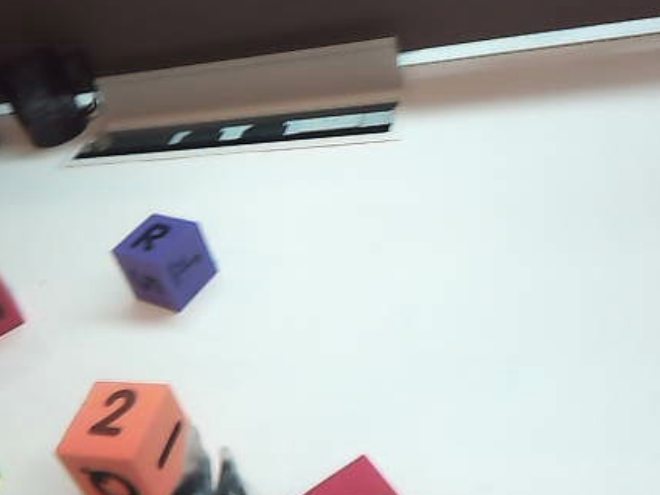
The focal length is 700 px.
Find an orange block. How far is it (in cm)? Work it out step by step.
Position in the image: (123, 444)
Edge pixels: (64, 436), (184, 451)
Span in pixels = sqrt((184 - 64)^2 + (451 - 436)^2) = 121 px
True span: about 6.9 cm
Depth = focal length * true span / span in pixels = 700 * 6.9 / 121 = 39.9 cm
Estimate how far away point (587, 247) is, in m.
0.48
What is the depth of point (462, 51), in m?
0.76
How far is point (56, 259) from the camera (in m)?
0.65
